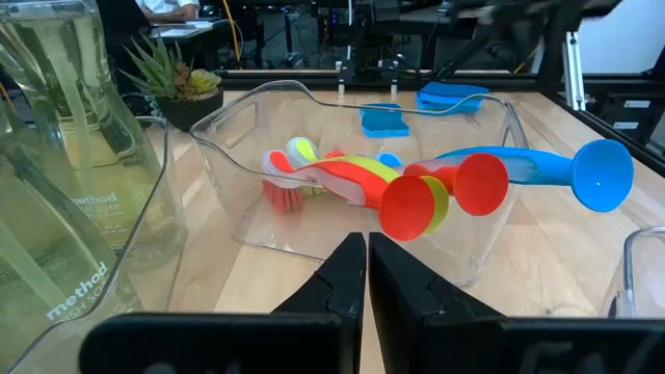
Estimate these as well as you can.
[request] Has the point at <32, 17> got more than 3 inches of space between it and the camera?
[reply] yes
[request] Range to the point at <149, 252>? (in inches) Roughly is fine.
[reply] 10 inches
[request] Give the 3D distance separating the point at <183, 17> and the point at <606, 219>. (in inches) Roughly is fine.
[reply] 104 inches
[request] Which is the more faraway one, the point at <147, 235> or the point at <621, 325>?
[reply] the point at <147, 235>
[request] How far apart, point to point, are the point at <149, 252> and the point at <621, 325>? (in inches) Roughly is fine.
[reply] 11 inches
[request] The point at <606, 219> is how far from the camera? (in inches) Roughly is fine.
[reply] 13 inches
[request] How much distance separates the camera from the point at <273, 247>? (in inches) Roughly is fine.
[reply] 12 inches
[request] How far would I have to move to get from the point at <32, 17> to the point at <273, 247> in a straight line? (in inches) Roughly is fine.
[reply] 9 inches
